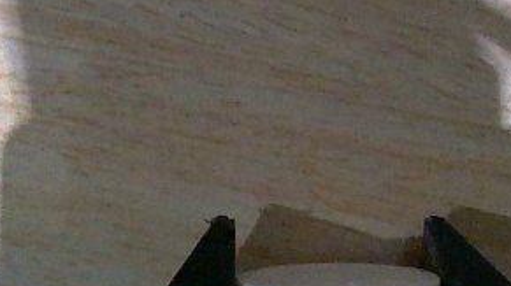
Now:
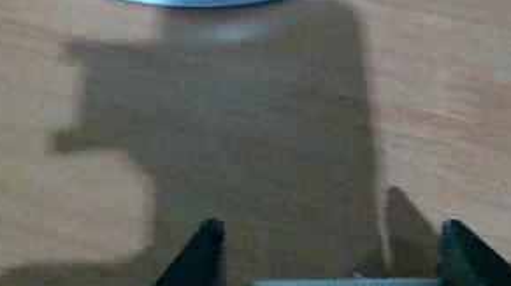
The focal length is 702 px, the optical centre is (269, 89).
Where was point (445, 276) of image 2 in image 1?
on the gripper
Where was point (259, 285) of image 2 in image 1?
moved
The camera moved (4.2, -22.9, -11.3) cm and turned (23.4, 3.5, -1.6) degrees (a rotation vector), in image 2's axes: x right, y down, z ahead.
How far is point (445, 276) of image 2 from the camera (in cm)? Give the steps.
In image 1: it moves with the camera, so can't triangulate
Depth by eye ~ 10.0 cm
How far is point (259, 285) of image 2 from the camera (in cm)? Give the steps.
In image 1: it moved, so can't triangulate
Depth by eye ~ 9.3 cm
